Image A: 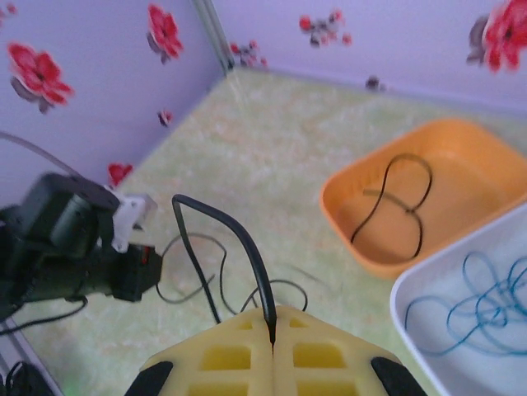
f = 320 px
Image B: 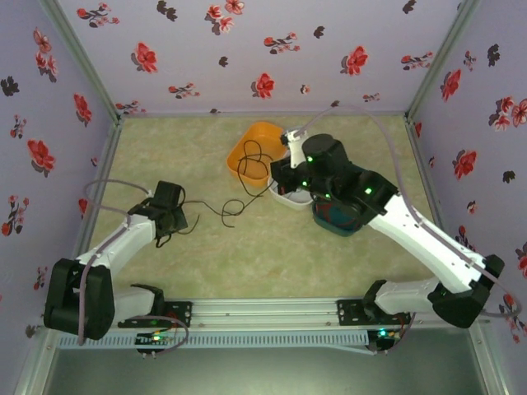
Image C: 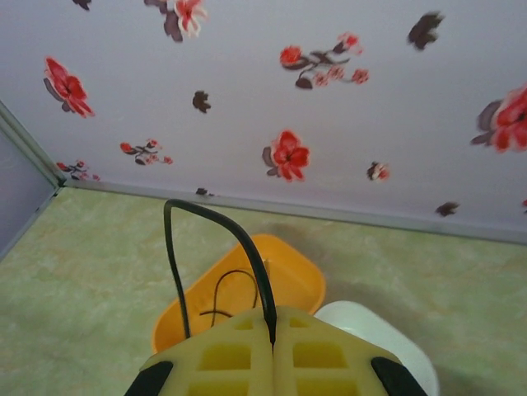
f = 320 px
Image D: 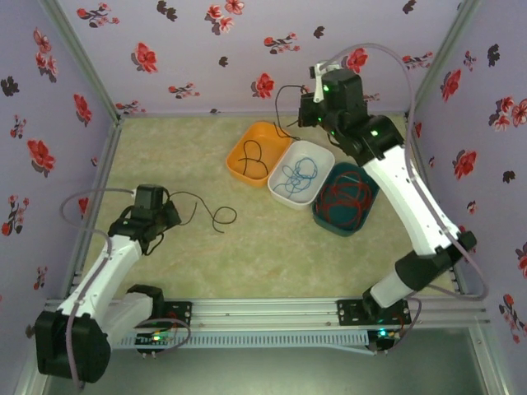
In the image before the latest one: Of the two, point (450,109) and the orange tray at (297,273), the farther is the orange tray at (297,273).
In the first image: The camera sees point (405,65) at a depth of 580mm.
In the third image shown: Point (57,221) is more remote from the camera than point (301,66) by 257mm.
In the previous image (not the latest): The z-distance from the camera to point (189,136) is 595mm.
